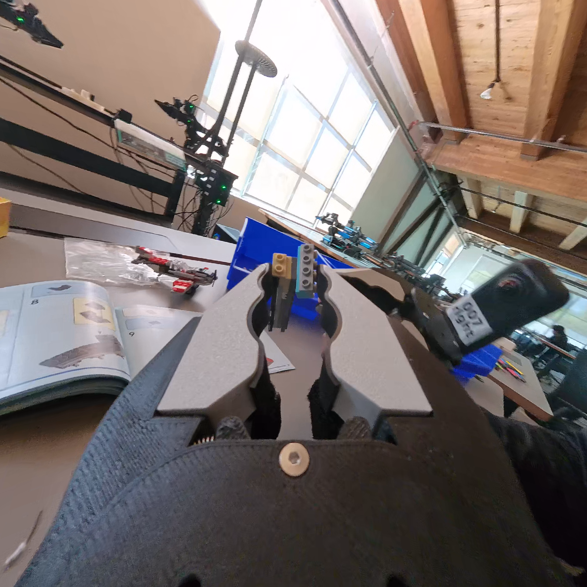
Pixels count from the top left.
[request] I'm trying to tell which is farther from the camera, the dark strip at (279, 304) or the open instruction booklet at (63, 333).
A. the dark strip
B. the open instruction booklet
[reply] B
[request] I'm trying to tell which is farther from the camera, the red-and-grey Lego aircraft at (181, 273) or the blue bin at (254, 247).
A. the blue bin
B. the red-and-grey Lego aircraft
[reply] A
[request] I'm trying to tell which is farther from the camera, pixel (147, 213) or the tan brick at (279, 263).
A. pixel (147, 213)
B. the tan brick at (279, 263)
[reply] A
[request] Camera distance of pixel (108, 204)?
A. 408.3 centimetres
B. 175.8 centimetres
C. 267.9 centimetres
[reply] B
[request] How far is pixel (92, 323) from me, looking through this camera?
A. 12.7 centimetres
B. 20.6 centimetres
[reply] B
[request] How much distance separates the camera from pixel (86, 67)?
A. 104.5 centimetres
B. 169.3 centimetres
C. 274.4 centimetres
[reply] B
